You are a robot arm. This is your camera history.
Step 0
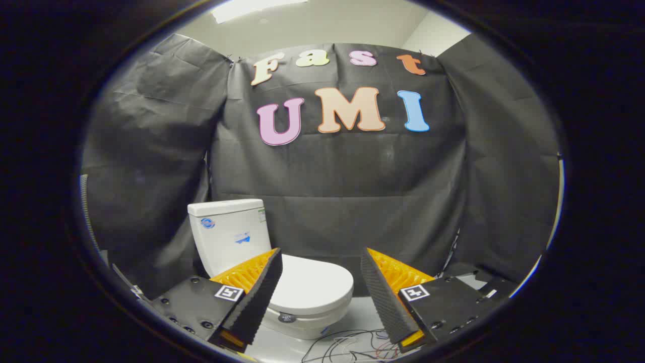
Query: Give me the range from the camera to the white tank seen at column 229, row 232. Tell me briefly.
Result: Somewhere near 20.0 in.
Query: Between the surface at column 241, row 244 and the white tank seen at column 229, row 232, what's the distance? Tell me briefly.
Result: Roughly 3.3 in in a straight line.
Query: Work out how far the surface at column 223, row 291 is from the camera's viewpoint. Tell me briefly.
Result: Maybe 2.3 in.
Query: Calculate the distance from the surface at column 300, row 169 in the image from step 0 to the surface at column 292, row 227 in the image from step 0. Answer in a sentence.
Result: My estimate is 13.7 in.
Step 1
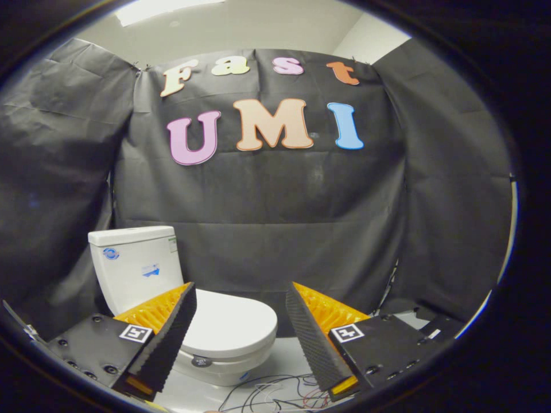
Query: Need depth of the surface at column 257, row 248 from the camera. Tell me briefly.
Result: Depth: 31.2 in.
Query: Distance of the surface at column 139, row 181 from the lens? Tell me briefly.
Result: Looks like 29.7 in.
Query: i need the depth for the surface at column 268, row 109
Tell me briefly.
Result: Looks like 29.5 in.
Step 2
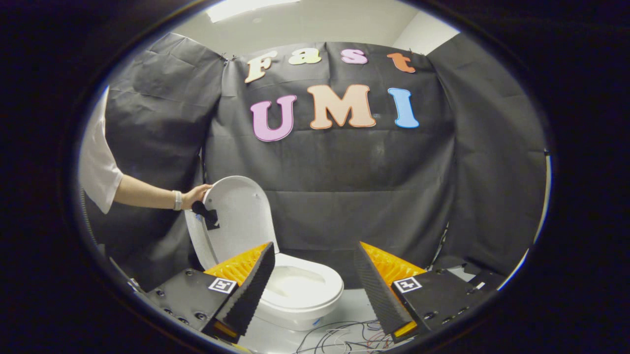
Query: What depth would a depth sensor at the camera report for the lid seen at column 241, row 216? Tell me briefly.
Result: Depth: 22.7 in.
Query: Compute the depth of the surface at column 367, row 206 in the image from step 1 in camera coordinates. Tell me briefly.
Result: About 32.2 in from the camera.
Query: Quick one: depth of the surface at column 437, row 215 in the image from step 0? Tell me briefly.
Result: Approximately 29.4 in.
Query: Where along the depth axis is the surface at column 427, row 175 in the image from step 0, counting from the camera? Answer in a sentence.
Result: I'd say 29.2 in.
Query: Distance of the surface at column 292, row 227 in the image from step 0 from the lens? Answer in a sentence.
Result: The depth is 32.6 in.
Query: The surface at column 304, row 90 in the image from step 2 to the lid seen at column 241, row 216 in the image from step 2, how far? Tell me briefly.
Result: 30.9 in or so.
